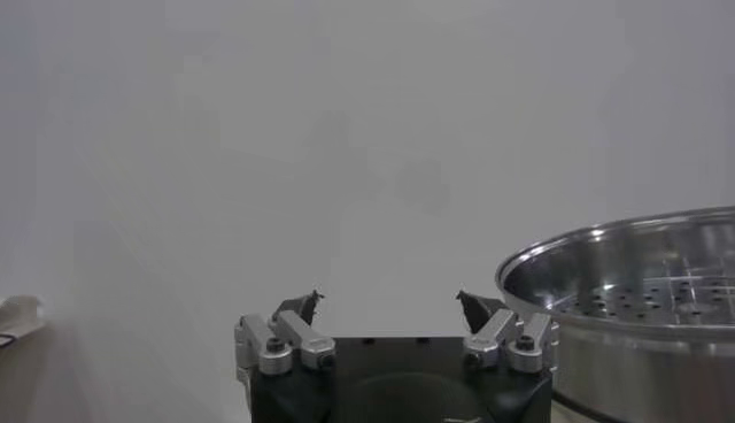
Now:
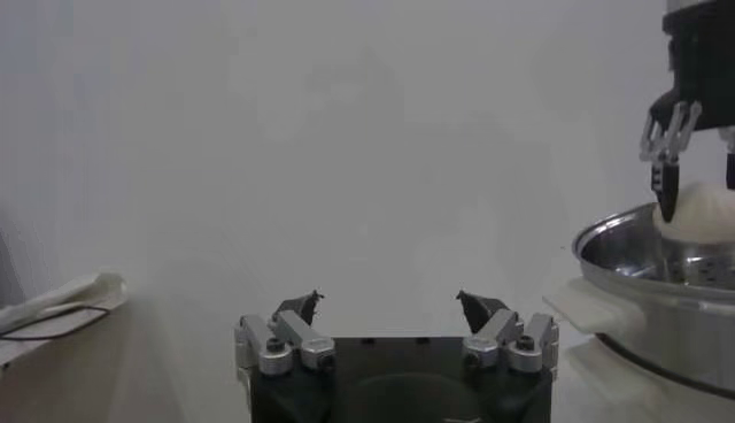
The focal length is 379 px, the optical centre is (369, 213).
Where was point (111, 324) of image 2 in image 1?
[22, 351]
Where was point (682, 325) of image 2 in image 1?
[589, 358]
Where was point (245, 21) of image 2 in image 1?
[187, 34]
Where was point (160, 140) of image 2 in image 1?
[90, 153]
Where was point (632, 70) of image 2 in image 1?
[568, 102]
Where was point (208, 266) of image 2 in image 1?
[139, 287]
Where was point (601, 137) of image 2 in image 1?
[540, 164]
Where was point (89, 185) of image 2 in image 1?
[4, 198]
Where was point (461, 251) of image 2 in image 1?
[405, 274]
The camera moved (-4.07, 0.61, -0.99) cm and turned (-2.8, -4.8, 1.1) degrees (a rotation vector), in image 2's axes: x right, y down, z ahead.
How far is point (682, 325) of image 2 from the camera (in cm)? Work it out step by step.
Match in image 1: (589, 358)
Lens distortion: small
With the camera's turn undone = (589, 358) rotated by (2.8, 4.8, -1.1) degrees = (632, 340)
Parallax in x = 632 - 682 = -50 px
Pixels from centre = 632 - 369 = 263 px
Depth = (focal length · move right - pixels from centre · move ahead) / parallax = (379 · (-4.07) - 263 · (-0.99)) / (-50) = (-1542.53 - (-260.37)) / (-50) = -1282.16 / (-50) = 25.6 cm
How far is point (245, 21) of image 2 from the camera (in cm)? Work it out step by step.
Match in image 1: (187, 34)
Lens distortion: small
With the camera's turn undone = (187, 34) rotated by (2.8, 4.8, -1.1) degrees = (217, 21)
Parallax in x = 217 - 245 = -28 px
Pixels from centre = 217 - 369 = -152 px
Depth = (focal length · move right - pixels from centre · move ahead) / parallax = (379 · (-4.07) - (-152) · (-0.99)) / (-28) = (-1542.53 - 150.48) / (-28) = -1693.01 / (-28) = 60.5 cm
